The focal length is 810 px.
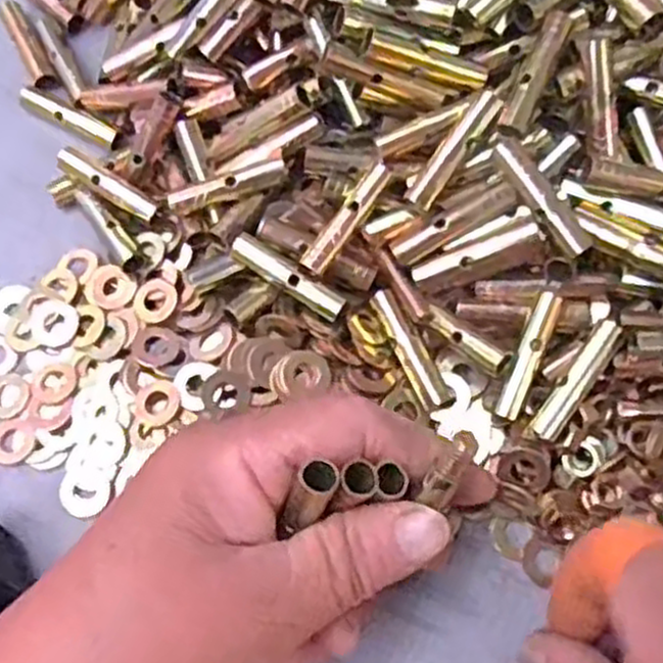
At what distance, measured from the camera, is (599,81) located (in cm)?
25.8

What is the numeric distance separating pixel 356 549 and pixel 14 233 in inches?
7.39

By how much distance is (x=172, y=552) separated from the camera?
18.9cm

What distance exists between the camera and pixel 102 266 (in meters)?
0.297

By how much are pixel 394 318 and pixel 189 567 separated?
0.119 metres

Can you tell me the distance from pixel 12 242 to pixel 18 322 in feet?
0.113

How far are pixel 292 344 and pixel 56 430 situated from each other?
0.086 m

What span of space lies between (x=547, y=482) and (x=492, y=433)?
0.077 ft

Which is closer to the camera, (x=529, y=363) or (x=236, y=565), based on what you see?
(x=236, y=565)

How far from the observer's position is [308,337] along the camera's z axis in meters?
0.276

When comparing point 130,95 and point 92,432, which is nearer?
point 92,432

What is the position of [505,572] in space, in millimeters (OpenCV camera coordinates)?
(56, 78, 260)

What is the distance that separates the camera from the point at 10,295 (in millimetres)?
298

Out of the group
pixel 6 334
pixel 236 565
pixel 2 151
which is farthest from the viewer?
pixel 2 151

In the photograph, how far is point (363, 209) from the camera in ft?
0.884

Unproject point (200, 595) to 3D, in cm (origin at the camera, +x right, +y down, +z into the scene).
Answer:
(-3.0, 6.0, 18.4)

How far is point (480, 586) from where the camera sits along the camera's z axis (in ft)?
0.851

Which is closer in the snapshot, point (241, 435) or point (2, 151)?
point (241, 435)

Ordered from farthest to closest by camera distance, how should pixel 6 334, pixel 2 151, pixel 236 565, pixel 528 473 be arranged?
1. pixel 2 151
2. pixel 6 334
3. pixel 528 473
4. pixel 236 565

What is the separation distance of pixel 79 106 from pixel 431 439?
203 millimetres

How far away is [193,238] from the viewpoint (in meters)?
0.292

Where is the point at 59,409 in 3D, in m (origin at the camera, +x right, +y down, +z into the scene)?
(-0.094, 0.027, 0.280)

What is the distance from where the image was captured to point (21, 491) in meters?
0.267
